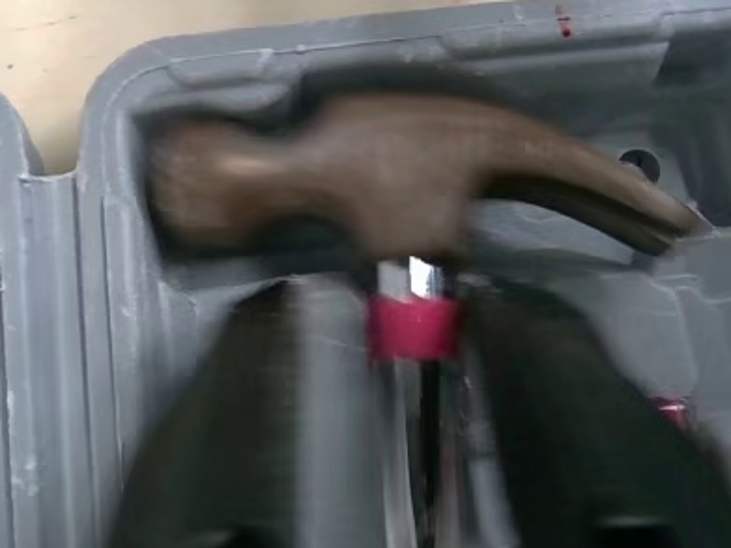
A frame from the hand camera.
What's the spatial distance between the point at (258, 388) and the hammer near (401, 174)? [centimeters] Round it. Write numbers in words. Four centimetres
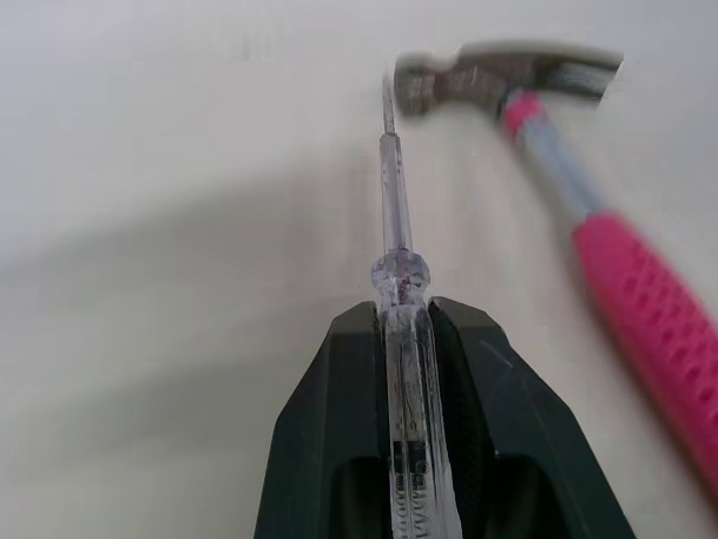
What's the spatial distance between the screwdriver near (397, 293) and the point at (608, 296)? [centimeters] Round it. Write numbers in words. Five centimetres
